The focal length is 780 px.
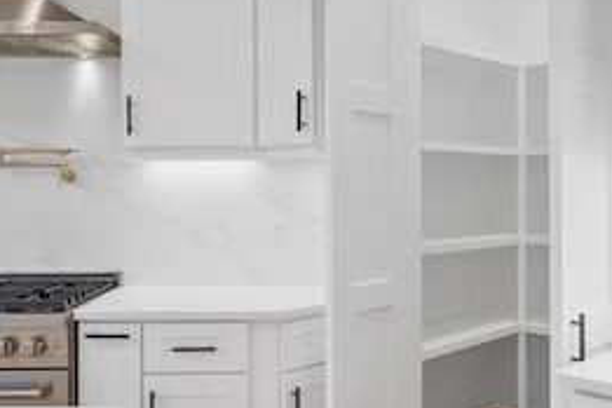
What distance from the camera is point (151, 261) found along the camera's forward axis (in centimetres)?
348

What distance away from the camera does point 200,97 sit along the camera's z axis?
3.11 meters

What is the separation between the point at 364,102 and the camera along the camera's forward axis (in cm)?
277

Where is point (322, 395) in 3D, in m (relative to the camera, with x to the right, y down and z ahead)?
(0.06, 0.71, 2.97)

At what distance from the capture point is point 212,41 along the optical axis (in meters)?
3.09

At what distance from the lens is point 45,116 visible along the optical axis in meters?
3.49

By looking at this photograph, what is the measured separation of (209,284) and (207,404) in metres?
0.73

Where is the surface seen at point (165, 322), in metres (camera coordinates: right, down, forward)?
(-0.50, 0.42, 2.83)

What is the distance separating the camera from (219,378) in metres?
2.83

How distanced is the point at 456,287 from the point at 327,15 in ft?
6.49

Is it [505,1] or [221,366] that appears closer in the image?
[221,366]

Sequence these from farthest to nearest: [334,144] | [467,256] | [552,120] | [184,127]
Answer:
[467,256] > [184,127] > [334,144] > [552,120]

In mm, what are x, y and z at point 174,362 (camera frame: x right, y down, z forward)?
(-463, 558, 2830)

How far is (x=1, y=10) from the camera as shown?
3063 mm

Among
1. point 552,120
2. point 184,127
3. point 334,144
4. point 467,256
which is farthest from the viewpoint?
point 467,256

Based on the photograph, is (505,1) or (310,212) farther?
(505,1)

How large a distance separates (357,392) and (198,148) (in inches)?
44.4

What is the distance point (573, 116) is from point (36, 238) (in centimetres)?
247

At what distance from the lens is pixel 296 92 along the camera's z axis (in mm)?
2981

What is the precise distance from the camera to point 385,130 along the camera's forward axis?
2.92 metres

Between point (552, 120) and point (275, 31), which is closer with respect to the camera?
point (552, 120)

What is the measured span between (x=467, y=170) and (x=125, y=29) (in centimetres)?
195

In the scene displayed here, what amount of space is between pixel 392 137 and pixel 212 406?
1.18 metres
